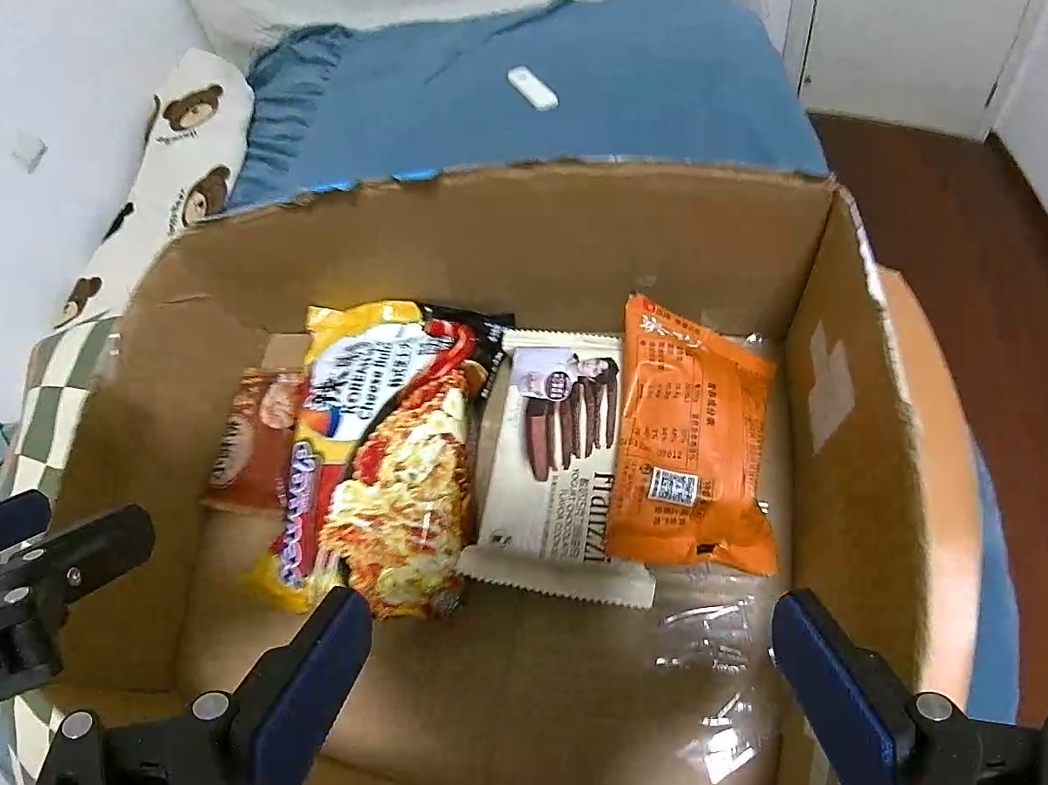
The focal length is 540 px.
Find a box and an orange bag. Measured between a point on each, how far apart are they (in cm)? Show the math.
Box: pixel (735, 248), depth: about 20.9 cm
Orange bag: pixel (696, 390), depth: about 20.6 cm
Difference in the image plane: about 6.5 cm
Depth difference = 20.9 - 20.6 = 0.3 cm
Total distance = sqrt(difference in the image plane^2 + depth difference^2) = sqrt(6.5^2 + 0.3^2) = 6.5 cm
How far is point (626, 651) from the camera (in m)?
0.211
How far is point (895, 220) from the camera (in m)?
1.230
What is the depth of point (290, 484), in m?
0.223
